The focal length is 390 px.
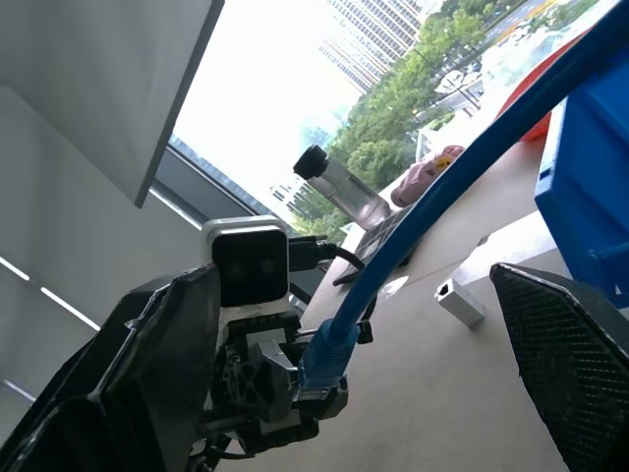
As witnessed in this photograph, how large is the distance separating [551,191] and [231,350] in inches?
7.08

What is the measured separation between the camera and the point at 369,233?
0.673 meters

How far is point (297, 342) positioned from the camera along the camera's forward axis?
0.664 feet

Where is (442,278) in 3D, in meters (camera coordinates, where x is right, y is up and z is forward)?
(0.138, -0.044, 0.401)

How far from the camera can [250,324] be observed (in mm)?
213

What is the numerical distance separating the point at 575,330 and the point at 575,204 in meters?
0.157

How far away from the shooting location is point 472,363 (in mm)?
280

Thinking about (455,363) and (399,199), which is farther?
(399,199)

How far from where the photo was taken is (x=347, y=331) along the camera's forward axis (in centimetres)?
9.9

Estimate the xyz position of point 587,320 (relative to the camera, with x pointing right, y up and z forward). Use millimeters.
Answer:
(47, -14, 66)

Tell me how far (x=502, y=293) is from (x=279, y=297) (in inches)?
5.63

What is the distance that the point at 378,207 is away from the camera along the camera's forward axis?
710 millimetres

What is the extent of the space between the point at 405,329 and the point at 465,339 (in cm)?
9.4

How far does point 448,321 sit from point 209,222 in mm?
233

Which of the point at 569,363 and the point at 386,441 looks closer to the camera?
the point at 569,363

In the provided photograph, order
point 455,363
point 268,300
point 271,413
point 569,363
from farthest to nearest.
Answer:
1. point 455,363
2. point 268,300
3. point 271,413
4. point 569,363

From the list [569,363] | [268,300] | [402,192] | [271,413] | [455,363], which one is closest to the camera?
[569,363]

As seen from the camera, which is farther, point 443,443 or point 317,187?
point 317,187

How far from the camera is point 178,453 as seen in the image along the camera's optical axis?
7.1cm

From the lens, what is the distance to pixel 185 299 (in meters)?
0.077

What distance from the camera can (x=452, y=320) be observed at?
335mm

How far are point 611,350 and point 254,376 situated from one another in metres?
0.144

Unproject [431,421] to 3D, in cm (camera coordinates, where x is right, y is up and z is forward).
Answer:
(8.7, -13.1, 27.3)
